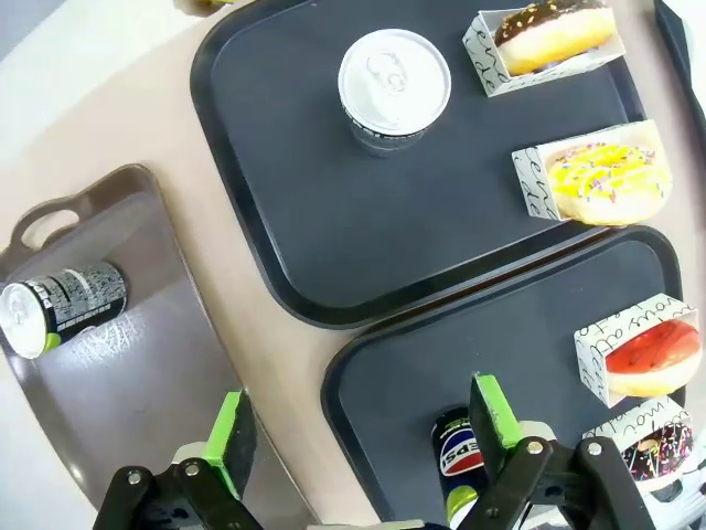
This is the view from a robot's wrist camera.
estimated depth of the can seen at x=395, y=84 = 159 mm
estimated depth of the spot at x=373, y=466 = 342 mm
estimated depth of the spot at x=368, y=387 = 323 mm
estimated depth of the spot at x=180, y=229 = 298 mm
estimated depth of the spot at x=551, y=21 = 171 mm
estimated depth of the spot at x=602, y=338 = 279 mm
